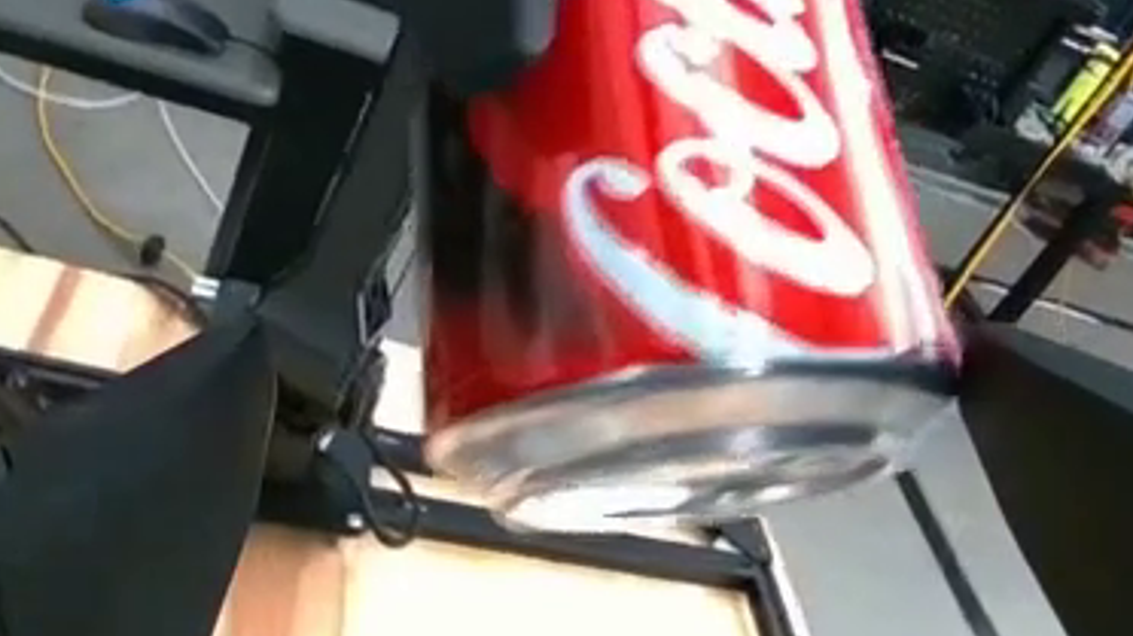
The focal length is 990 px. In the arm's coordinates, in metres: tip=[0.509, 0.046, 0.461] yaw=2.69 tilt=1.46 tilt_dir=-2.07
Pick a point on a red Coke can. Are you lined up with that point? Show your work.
Red Coke can: at (698, 98)
Spot straight below the gripper: (644, 354)
Error right in the image ≈ -0.007 m (measured in the arm's xy plane; from this camera angle, the point appears right of the landing spot)
Error up in the image ≈ 0.007 m
Image right, in the arm's axes = (cos(yaw), sin(yaw)) = (cos(2.69), sin(2.69)) = (-0.900, 0.436)
Image up, in the arm's axes = (-sin(yaw), cos(yaw)) = (-0.436, -0.900)
Move = error right * image right + error up * image up = -0.007 * (-0.900, 0.436) + 0.007 * (-0.436, -0.900) = (0.003, -0.009) m
Goal = tip + move = (0.509, 0.046) + (0.003, -0.009) = (0.512, 0.037) m
Length of the move = sqrt(0.003^2 + (-0.009)^2) = 0.009 m
Lined up (within 0.02 m)? 0.009 < 0.02, so yes
